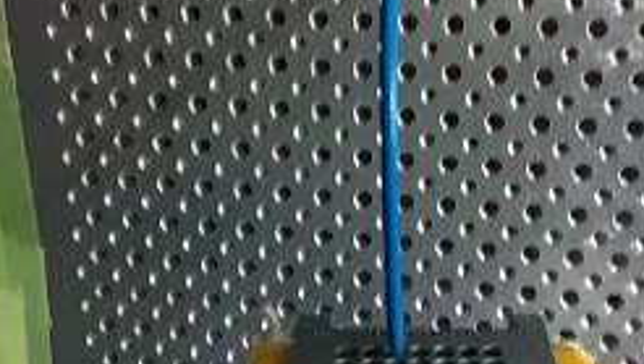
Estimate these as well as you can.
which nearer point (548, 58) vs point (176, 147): point (548, 58)
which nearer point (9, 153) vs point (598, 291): point (598, 291)
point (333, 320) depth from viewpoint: 39.4 cm
